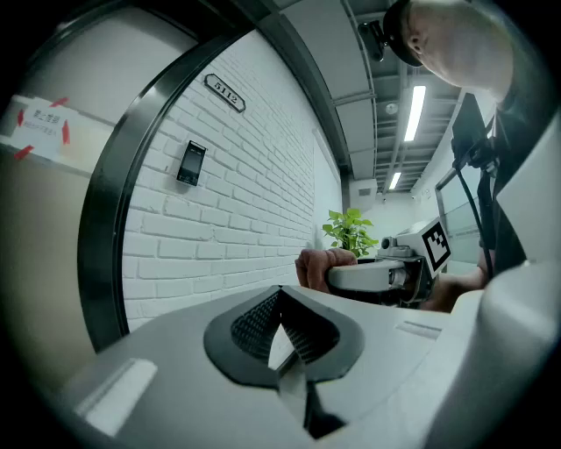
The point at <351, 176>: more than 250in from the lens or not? No.
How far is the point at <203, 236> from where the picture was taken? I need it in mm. Close to 438mm.
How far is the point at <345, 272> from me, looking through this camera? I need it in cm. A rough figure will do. It's 14cm away.
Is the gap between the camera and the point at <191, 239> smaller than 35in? Yes.
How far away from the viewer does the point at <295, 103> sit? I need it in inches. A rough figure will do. I'd estimate 48in.
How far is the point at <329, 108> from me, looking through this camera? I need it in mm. The depth is 1756mm.
